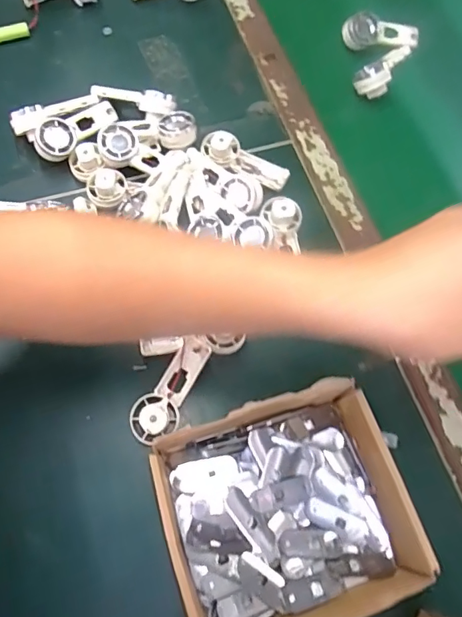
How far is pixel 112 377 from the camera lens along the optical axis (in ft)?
1.34

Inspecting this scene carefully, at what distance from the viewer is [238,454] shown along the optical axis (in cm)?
38.2

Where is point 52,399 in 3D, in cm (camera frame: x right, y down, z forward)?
(-15.6, 7.8, 39.6)

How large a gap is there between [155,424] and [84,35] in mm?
459

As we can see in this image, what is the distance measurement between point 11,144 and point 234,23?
30.8 cm

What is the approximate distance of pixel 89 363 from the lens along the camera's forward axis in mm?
407

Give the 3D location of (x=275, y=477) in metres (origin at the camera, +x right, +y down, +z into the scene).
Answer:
(0.033, 0.131, 0.382)

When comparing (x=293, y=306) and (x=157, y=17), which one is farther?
(x=157, y=17)

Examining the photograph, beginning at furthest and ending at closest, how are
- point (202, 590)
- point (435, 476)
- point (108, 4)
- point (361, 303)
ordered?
point (108, 4) → point (435, 476) → point (202, 590) → point (361, 303)

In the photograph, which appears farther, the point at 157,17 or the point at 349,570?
the point at 157,17

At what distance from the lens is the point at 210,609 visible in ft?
1.15

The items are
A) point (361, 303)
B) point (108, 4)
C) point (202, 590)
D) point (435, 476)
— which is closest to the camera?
point (361, 303)

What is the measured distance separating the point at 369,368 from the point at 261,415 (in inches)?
4.61

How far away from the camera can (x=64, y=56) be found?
0.52 metres

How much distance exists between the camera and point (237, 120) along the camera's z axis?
509mm

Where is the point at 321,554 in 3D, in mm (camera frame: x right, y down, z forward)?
(65, 183, 370)

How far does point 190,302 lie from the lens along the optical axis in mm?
268

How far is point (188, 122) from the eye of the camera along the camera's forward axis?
0.47 m

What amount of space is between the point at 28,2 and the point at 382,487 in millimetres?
628

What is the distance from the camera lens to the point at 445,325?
25.8cm

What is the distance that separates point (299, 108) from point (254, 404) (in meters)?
0.35

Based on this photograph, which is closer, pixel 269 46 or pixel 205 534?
pixel 205 534

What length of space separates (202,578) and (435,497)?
0.20m
